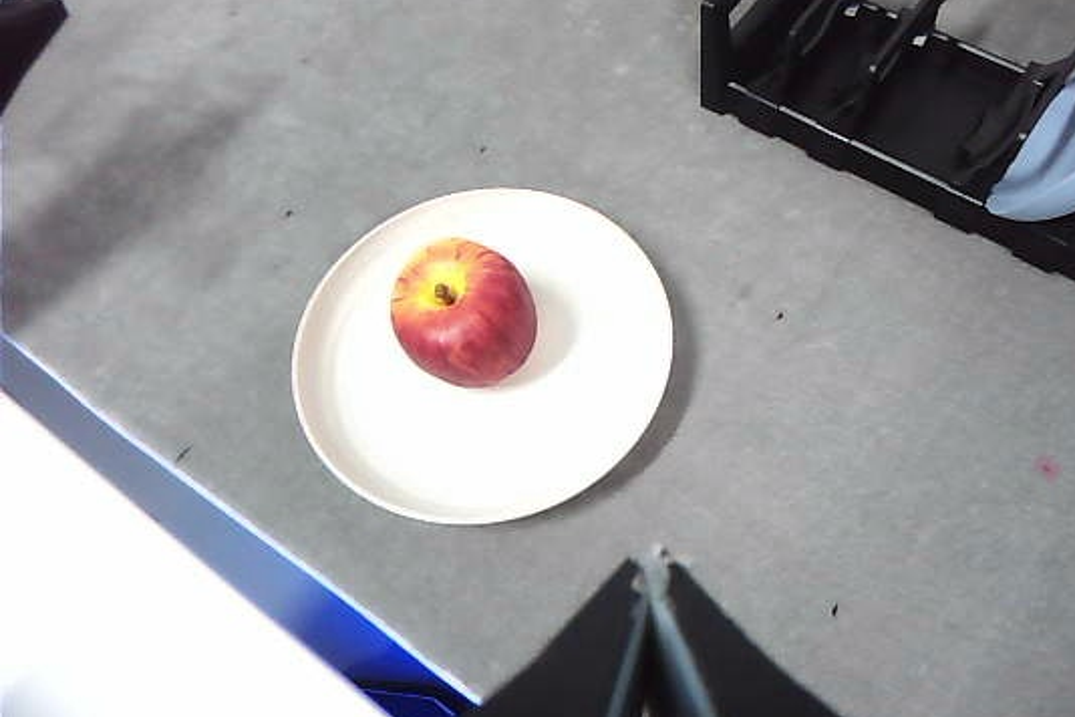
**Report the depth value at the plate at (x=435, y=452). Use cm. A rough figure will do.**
Approximately 47 cm.

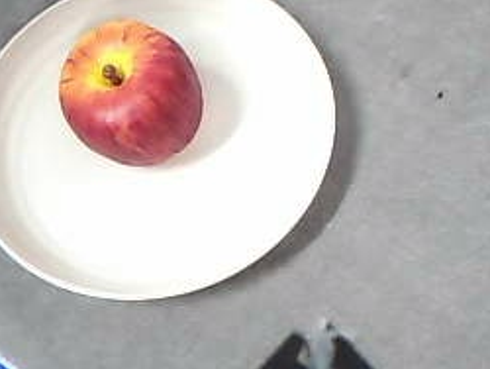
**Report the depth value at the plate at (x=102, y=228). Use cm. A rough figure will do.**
Approximately 47 cm.

